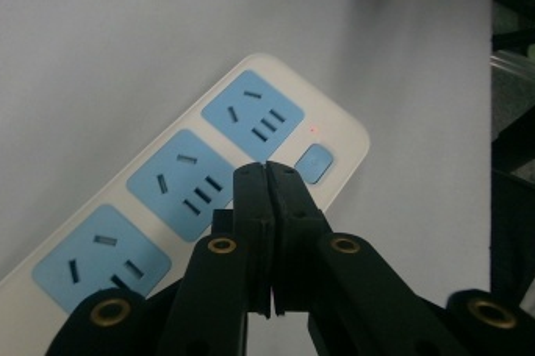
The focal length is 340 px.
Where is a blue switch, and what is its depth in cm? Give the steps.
Position in the image: (315, 161)
Opposite edges: (304, 156), (325, 172)
Apparent size = sqrt((325 - 304)**2 + (172 - 156)**2) = 26 px
True size ~ 1.1 cm
Distance from the camera = focal length * true size / apparent size = 340 * 1.1 / 26 = 14.4 cm
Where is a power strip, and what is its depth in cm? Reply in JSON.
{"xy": [262, 117], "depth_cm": 14.4}
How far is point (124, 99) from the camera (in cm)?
17.1
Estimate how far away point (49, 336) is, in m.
0.106
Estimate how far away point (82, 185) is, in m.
0.153
